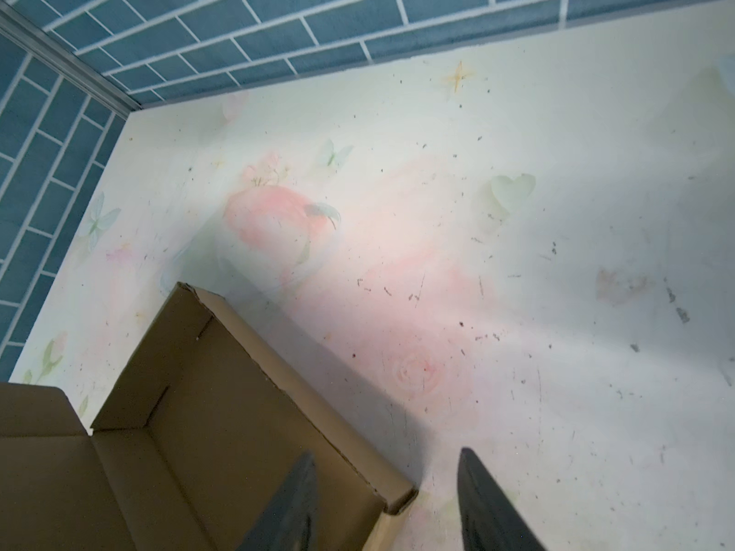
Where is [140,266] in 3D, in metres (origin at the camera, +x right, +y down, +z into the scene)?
(-0.324, -0.011, 0.463)

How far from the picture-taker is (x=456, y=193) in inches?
10.83

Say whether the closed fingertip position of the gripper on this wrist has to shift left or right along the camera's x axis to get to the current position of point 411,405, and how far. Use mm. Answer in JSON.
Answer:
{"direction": "right", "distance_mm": 31}

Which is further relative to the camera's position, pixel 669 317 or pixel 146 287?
pixel 146 287

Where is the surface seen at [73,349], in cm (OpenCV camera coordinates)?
(-43.2, 10.3, 47.6)

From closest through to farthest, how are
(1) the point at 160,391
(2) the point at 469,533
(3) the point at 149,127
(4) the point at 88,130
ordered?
(2) the point at 469,533, (1) the point at 160,391, (3) the point at 149,127, (4) the point at 88,130

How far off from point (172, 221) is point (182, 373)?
0.715 ft

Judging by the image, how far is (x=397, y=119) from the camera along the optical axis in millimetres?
333

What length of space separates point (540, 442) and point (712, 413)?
0.09 meters

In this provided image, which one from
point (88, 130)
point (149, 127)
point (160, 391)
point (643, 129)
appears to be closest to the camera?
point (643, 129)

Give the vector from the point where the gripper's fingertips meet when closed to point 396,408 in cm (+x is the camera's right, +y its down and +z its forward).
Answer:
(2.0, 4.4, 14.7)

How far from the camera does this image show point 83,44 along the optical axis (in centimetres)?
56.3

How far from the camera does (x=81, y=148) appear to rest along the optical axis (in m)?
0.64

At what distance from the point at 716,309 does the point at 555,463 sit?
130 millimetres

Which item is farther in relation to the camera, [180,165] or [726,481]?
[180,165]

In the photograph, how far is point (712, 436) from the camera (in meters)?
0.16

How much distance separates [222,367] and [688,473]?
0.37 m

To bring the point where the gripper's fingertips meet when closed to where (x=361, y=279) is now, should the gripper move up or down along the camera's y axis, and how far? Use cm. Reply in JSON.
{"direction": "up", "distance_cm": 4.9}

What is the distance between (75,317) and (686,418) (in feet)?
2.36

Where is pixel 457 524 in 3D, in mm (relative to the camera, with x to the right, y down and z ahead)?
(60, 155, 198)

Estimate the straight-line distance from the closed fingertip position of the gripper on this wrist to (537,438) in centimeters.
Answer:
15.5

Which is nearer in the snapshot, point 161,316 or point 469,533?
point 469,533

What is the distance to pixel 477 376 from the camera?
221mm

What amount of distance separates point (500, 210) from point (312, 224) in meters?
0.19

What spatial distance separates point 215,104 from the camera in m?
0.51

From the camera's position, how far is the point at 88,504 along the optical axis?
0.25 metres

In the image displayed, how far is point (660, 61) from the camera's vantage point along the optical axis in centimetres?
23.4
